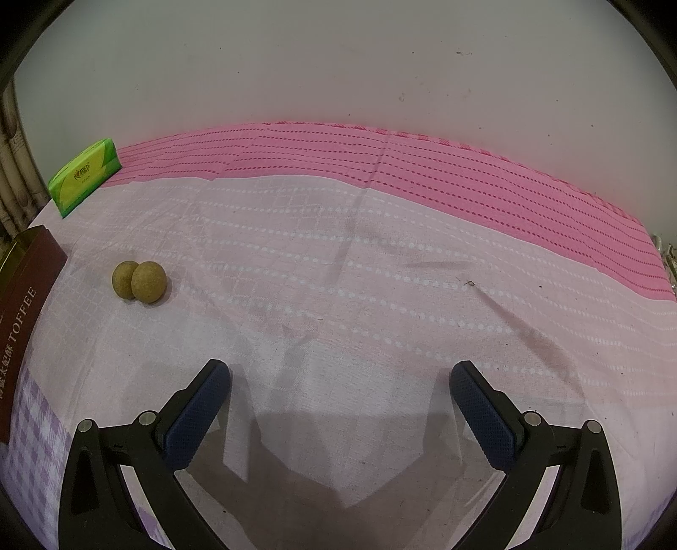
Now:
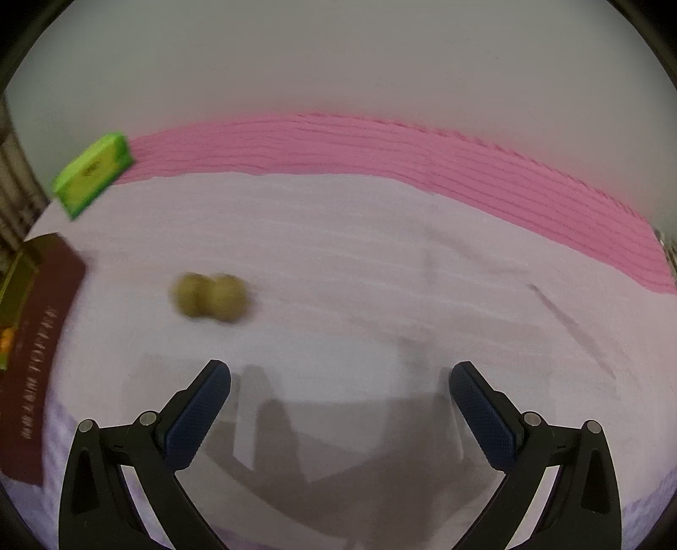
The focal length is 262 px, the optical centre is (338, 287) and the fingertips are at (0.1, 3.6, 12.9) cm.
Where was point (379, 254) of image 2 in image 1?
[295, 247]
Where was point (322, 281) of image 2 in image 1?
[234, 271]
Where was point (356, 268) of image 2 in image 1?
[269, 260]
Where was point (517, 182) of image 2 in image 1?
[479, 179]
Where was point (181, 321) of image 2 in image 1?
[122, 303]
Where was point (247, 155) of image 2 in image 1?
[208, 162]
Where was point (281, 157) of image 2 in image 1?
[236, 162]
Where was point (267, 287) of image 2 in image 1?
[189, 276]
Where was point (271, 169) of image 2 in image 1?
[224, 173]
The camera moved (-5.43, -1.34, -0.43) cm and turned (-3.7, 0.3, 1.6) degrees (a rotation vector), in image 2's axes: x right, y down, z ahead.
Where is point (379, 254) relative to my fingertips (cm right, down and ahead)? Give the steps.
Same point in image 1: (295, 247)
Lens distortion: small
Corrected for the turn = (295, 247) rotated by (3.7, -0.3, -1.6) degrees = (292, 231)
Disparity in x = 292 − 379 = -87 px
Pixels from centre = 292 − 338 = -46 px
Depth = (focal length × move right − pixels from centre × move ahead) ÷ disparity = (262 × (-5.43) − (-46) × (-0.43)) ÷ (-87) = (-1422.66 − 19.78) ÷ (-87) = -1442.44 ÷ (-87) = 16.6 cm
Right of the camera = (x − centre x) × depth ÷ focal length = (379 − 338) × 16.6 ÷ 262 = 2.6 cm
Down from the camera = (y − centre y) × depth ÷ focal length = (254 − 287) × 16.6 ÷ 262 = -2.1 cm
Offset = (right, down, depth) − fingertips = (2.6, -2.1, 16.6) − (0.1, 3.6, 12.9) = (2.5, -5.7, 3.7) cm
Would closing now pinch that exact spot? no
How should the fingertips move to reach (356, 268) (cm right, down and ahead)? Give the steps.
Same point in image 1: (269, 260)
Lens distortion: small
Corrected for the turn = (269, 260) rotated by (3.7, -0.3, -1.6) degrees = (266, 245)
Disparity in x = 266 − 356 = -90 px
Pixels from centre = 266 − 338 = -72 px
Depth = (focal length × move right − pixels from centre × move ahead) ÷ disparity = (262 × (-5.43) − (-72) × (-0.43)) ÷ (-90) = (-1422.66 − 30.96) ÷ (-90) = -1453.62 ÷ (-90) = 16.2 cm
Right of the camera = (x − centre x) × depth ÷ focal length = (356 − 338) × 16.2 ÷ 262 = 1.1 cm
Down from the camera = (y − centre y) × depth ÷ focal length = (268 − 287) × 16.2 ÷ 262 = -1.2 cm
Offset = (right, down, depth) − fingertips = (1.1, -1.2, 16.2) − (0.1, 3.6, 12.9) = (1.0, -4.8, 3.3) cm
Would closing now pinch that exact spot? no
